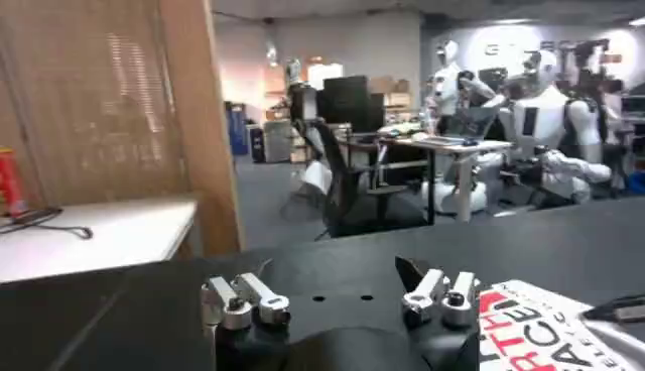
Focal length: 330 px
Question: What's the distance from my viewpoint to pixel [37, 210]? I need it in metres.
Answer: 1.15

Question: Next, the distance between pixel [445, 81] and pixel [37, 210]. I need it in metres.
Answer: 2.86

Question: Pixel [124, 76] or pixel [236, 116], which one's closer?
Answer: pixel [124, 76]

